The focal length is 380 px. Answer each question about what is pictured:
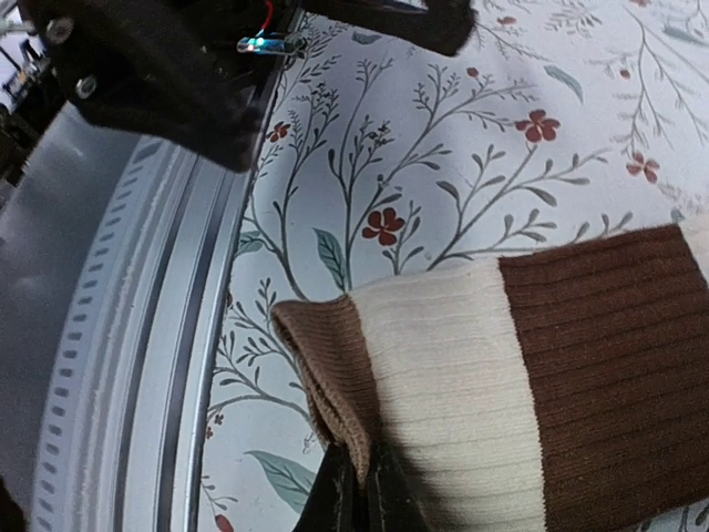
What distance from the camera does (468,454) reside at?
0.290ft

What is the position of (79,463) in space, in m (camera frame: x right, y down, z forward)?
(-0.134, 0.097, 0.130)

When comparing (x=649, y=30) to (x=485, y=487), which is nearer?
(x=485, y=487)

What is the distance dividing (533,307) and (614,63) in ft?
0.459

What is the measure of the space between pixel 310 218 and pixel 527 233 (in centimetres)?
8.4

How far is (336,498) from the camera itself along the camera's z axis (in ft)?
0.219

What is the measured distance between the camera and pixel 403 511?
2.40 inches

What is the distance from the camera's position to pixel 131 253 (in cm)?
18.5

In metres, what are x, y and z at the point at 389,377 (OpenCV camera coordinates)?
(0.009, 0.032, 0.104)

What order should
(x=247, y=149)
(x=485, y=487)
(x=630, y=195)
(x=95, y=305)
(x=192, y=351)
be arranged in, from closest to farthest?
(x=247, y=149) → (x=485, y=487) → (x=630, y=195) → (x=192, y=351) → (x=95, y=305)

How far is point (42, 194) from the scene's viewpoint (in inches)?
12.40

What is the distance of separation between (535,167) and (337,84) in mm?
122

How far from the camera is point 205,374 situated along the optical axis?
133 mm

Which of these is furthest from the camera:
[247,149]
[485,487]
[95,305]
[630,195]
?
[95,305]

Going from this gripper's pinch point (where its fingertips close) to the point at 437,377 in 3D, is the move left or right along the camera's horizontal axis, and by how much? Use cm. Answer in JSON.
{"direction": "right", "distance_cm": 2.1}

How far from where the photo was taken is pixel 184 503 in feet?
0.357

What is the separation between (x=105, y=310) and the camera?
0.561 ft

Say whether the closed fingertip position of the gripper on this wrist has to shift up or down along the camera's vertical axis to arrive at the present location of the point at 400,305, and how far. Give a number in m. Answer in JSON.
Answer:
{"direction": "up", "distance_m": 0.040}

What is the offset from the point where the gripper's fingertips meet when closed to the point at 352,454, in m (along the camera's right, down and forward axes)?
(-0.002, -0.006, -0.010)

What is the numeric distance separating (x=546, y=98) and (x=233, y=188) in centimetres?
15.5

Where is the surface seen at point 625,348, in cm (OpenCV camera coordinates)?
(7.6, 2.4, 8.6)

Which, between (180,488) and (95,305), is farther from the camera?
(95,305)

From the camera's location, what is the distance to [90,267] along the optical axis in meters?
0.197

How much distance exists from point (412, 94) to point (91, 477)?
239mm

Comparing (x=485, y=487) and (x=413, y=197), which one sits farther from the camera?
(x=413, y=197)

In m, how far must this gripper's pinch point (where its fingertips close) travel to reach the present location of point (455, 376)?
0.034

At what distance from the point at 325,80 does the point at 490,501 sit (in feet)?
0.706
